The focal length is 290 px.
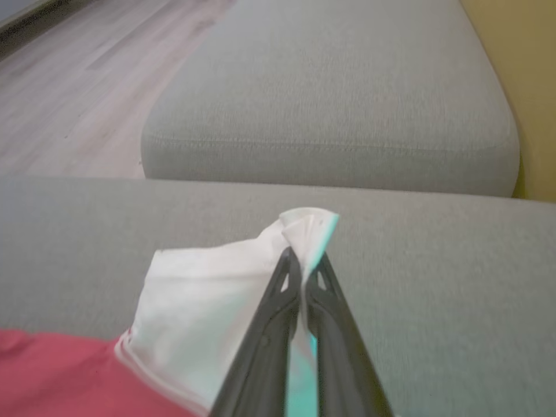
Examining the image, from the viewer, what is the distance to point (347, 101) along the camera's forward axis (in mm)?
384

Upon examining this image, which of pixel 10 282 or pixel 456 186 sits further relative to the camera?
pixel 456 186

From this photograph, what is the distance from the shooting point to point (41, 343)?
0.576ft

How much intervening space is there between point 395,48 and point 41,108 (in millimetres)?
1490

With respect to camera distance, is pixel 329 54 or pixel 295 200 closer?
pixel 295 200

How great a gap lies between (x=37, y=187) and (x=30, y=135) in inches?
44.29

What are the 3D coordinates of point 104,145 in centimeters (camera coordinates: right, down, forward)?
(-60.6, -22.0, 105.9)

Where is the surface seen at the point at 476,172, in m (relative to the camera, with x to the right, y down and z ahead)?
(0.246, -0.045, 0.338)

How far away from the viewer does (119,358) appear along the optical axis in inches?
6.16

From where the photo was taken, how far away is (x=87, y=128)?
1.149 metres

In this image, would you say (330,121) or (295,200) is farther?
(330,121)

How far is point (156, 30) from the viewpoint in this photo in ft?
5.672

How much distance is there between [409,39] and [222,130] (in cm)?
33.9

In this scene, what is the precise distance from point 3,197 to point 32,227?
9.0cm

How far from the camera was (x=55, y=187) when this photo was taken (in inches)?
12.84

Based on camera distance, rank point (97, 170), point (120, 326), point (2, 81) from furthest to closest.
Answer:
point (2, 81)
point (97, 170)
point (120, 326)

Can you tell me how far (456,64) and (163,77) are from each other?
4.048 feet

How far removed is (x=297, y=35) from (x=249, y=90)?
0.164 metres

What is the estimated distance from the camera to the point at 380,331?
0.170m

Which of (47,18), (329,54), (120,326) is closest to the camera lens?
(120,326)

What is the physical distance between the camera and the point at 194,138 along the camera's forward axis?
41.6 cm

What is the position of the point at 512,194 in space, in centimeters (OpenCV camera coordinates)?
(33.2, -2.1, 37.7)

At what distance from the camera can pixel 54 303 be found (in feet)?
0.702
